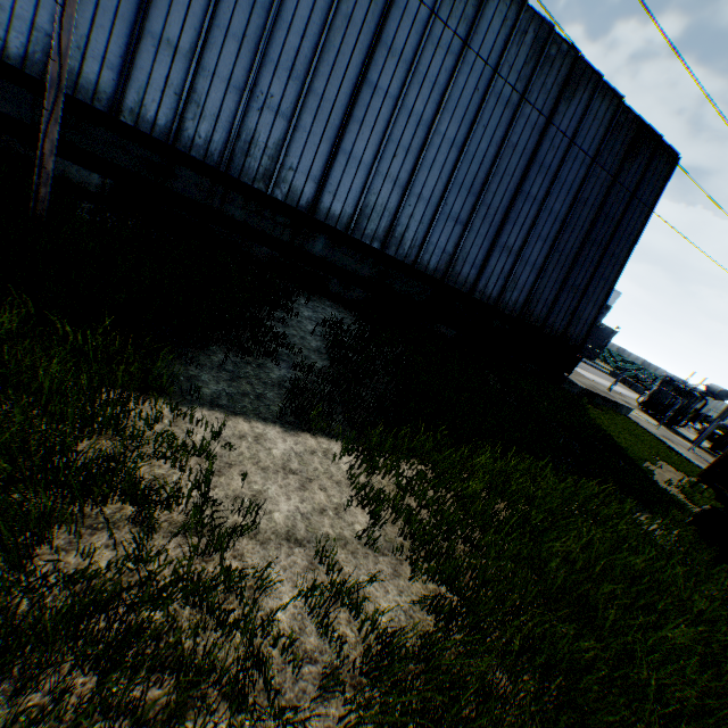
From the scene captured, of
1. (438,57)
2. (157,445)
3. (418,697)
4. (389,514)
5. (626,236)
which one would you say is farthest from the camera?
(626,236)

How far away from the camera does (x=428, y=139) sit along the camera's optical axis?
12.7 m

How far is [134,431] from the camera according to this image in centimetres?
376

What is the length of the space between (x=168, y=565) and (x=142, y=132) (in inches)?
458

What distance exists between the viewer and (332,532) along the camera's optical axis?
13.3ft

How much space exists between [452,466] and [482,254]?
11343 mm

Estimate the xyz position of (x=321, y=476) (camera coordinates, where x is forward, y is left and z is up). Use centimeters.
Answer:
(476, 56, -146)

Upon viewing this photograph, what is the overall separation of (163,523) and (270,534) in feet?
3.24

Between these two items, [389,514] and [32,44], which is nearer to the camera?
[389,514]

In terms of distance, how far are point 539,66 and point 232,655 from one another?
18.3 meters

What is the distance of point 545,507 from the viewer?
5.90 m

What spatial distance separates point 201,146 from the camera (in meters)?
10.8

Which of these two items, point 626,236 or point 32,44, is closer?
point 32,44

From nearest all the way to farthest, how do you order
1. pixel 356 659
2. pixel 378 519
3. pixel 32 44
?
1. pixel 356 659
2. pixel 378 519
3. pixel 32 44

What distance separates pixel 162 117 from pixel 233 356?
8.57 meters

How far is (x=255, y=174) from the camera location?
1141cm

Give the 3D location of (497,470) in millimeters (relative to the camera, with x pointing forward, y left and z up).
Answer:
(6793, -2494, -1985)

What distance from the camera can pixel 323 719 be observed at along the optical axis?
2.58 m

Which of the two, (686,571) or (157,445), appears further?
(686,571)

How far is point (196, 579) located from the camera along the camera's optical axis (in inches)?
111

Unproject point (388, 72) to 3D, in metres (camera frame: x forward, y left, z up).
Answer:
(11.82, -0.79, 9.47)

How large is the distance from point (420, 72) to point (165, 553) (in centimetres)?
1493

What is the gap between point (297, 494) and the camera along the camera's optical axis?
4.29 metres
